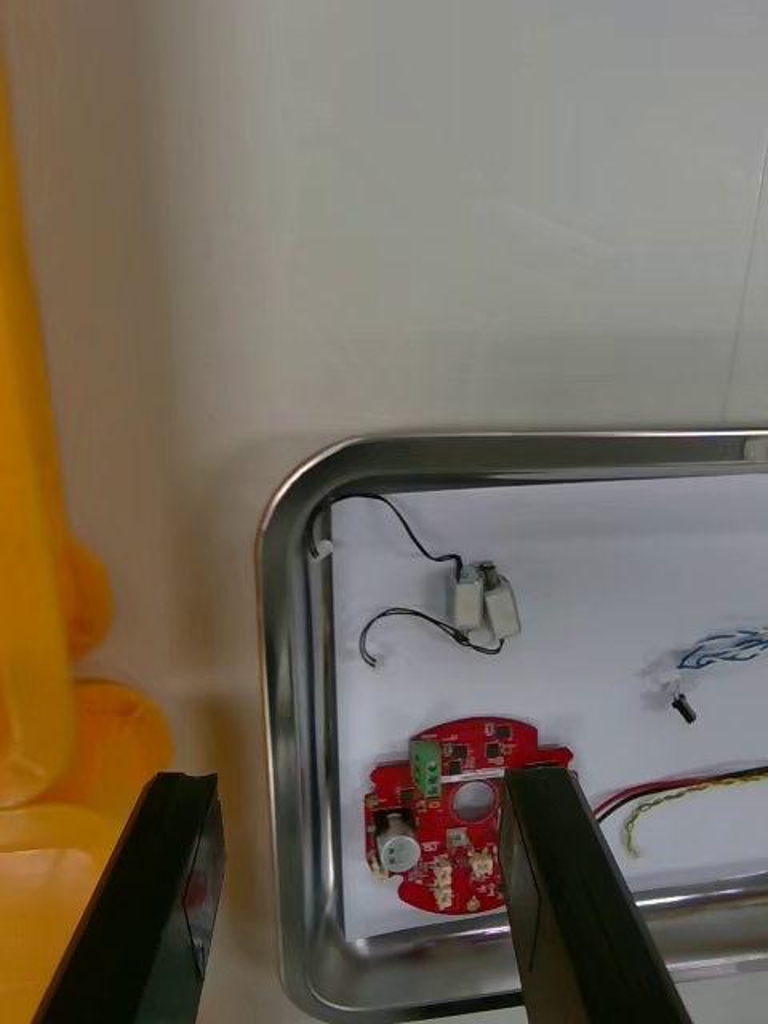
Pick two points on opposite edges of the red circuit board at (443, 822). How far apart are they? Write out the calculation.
Real size ≈ 8.9 cm
Edge pixels: (406, 901), (495, 716)
Size in pixels = √((495 - 406)² + (901 - 716)²) = 205 px
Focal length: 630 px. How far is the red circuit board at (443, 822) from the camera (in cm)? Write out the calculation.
Distance from the camera = focal length × real size / size in pixels = 630 × 8.9 / 205 = 27.4 cm
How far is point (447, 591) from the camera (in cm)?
23.2
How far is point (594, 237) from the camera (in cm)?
20.4
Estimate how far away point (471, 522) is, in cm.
22.7
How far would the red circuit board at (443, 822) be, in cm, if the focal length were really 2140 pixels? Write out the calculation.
Distance from the camera = focal length × real size / size in pixels = 2140 × 8.9 / 205 = 92.9 cm
